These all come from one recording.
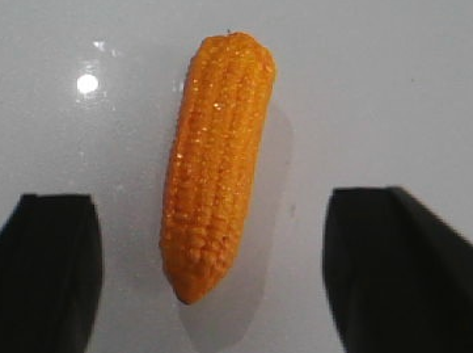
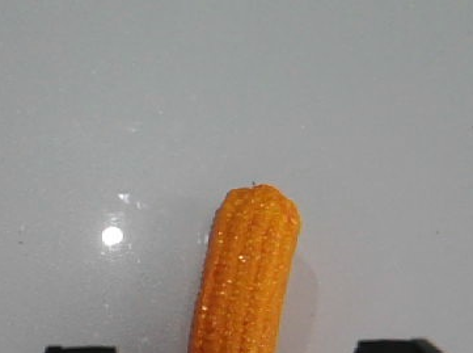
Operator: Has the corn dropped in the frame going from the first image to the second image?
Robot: yes
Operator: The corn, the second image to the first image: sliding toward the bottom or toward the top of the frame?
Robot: toward the top
